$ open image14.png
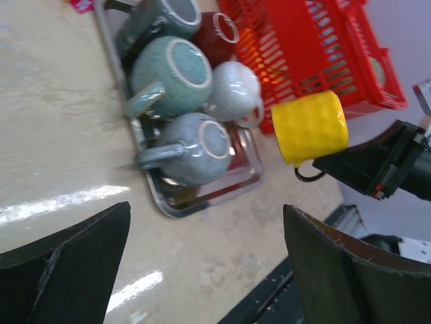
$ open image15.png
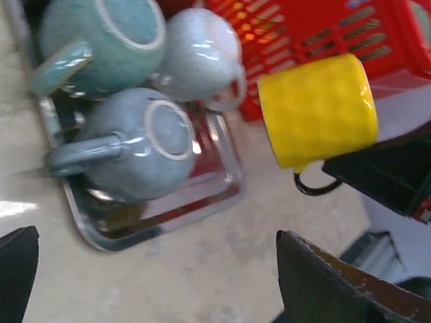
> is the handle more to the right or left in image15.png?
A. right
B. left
B
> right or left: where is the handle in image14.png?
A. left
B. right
A
